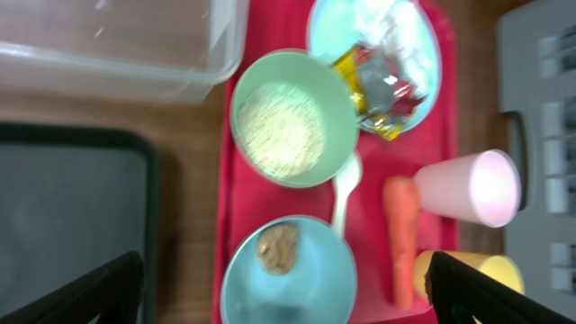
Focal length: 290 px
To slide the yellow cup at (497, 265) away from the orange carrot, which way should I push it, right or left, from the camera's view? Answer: right
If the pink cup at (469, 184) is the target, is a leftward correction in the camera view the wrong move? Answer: yes
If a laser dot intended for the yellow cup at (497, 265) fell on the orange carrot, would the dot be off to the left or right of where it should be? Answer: left
